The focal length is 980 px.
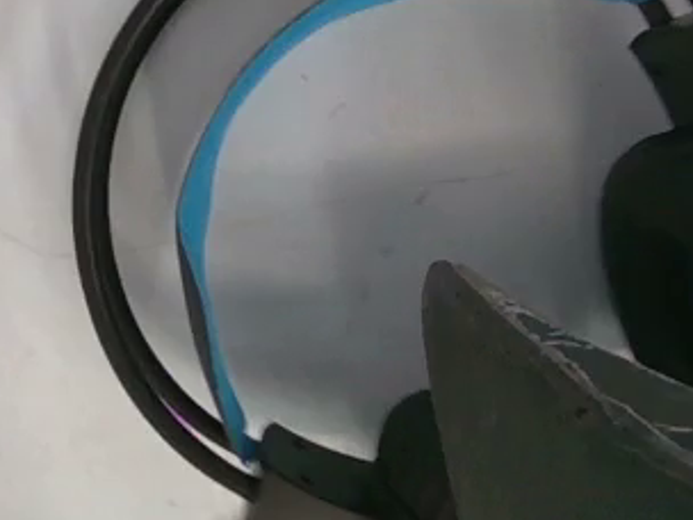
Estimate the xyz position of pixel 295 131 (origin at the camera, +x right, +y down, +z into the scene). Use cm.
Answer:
(-1.6, -3.8, 28.4)

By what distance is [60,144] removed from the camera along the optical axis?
272 millimetres

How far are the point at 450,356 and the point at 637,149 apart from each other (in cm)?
15.5

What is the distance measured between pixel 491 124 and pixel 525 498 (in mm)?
196

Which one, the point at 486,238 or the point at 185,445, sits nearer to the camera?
the point at 185,445

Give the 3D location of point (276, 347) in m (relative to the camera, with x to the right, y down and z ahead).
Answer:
(-0.022, 0.026, 0.305)

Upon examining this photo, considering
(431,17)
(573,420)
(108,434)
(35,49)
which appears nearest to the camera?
(573,420)

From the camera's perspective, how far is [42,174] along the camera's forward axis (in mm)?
273

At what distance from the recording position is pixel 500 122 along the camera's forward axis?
0.296 meters

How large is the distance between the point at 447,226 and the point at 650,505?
0.724 ft

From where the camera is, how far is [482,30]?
28.6 cm

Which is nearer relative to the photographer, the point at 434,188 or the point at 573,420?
the point at 573,420

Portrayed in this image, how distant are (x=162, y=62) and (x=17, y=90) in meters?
0.042

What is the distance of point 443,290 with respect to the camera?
145mm

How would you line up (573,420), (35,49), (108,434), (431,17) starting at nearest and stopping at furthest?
(573,420), (35,49), (431,17), (108,434)

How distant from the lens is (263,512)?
263mm

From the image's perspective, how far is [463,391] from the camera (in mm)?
134

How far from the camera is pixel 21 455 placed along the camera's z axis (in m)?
0.300

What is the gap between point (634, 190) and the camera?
0.898 ft

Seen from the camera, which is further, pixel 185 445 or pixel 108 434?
pixel 108 434

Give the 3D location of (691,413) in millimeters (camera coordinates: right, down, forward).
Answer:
(31, 14, 97)

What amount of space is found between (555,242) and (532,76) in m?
0.052

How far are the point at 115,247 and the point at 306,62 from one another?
7.8 cm
